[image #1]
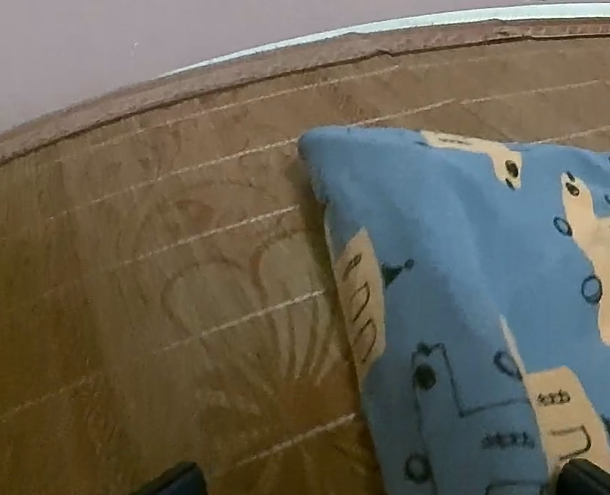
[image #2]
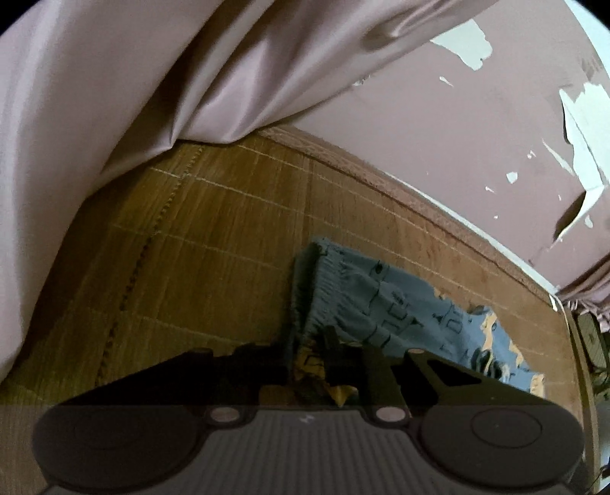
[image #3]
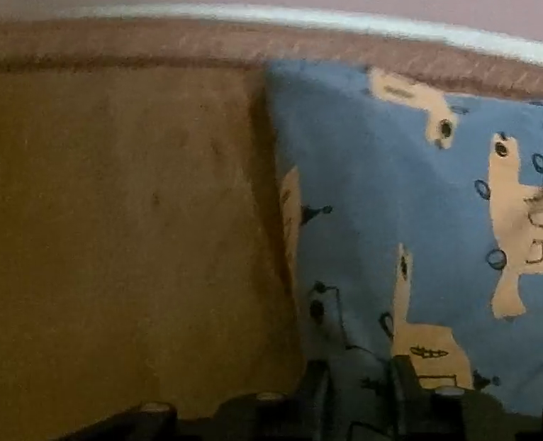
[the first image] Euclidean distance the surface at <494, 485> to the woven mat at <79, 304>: 0.19 metres
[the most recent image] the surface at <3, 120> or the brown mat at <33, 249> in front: The brown mat at <33, 249>
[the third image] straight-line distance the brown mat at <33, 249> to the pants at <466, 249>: 0.17 metres
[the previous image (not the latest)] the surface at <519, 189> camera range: 0.38 metres
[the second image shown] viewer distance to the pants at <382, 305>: 0.21 metres
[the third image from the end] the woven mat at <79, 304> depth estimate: 0.23 metres
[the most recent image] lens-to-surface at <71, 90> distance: 0.25 metres
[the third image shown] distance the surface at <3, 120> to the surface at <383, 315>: 0.19 metres
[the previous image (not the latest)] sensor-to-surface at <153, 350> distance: 0.13 metres
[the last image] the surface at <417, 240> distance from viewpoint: 0.19 metres
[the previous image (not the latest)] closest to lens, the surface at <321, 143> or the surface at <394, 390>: The surface at <394, 390>
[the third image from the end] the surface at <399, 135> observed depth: 0.24 metres
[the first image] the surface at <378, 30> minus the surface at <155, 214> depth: 0.20 metres
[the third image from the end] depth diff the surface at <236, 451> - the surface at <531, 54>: -0.26 metres
